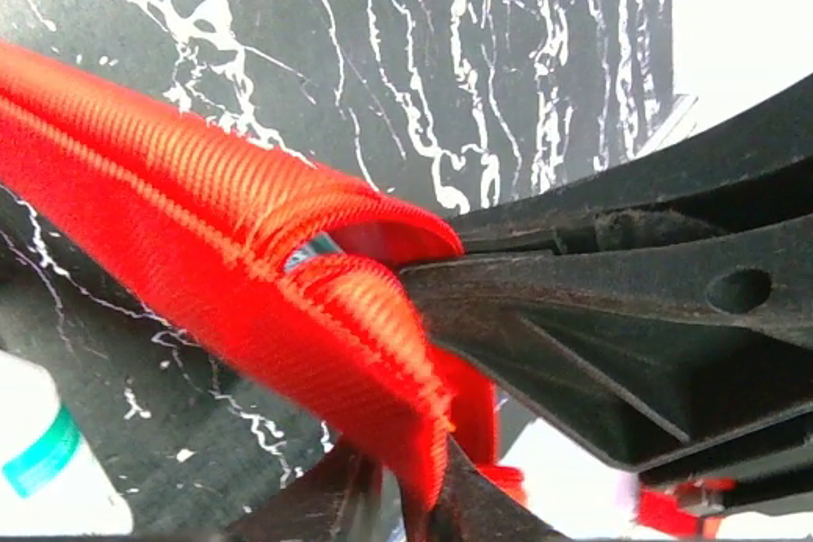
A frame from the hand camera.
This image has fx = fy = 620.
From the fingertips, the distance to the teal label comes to 10.6 cm.
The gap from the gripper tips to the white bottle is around 10.9 cm.
